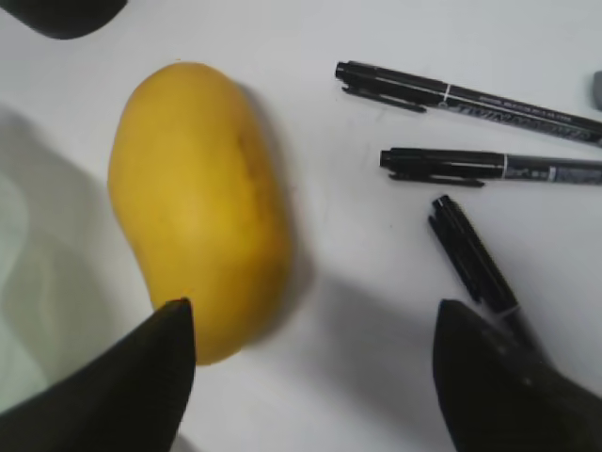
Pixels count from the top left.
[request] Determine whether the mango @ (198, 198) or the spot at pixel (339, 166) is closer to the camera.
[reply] mango @ (198, 198)
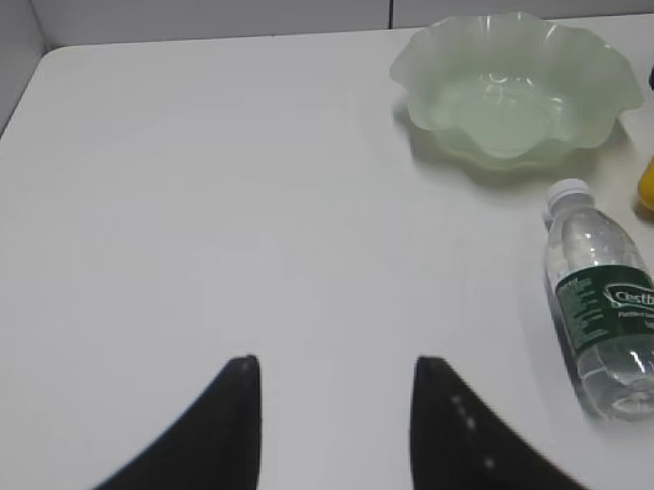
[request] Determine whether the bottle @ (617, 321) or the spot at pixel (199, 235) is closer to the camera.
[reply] bottle @ (617, 321)
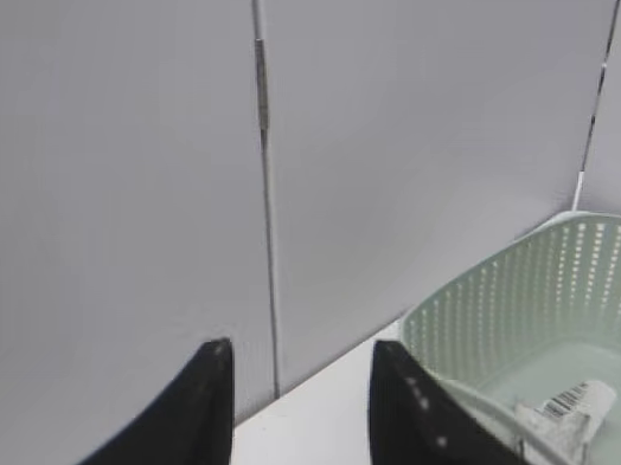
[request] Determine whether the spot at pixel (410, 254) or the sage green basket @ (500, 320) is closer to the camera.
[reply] sage green basket @ (500, 320)
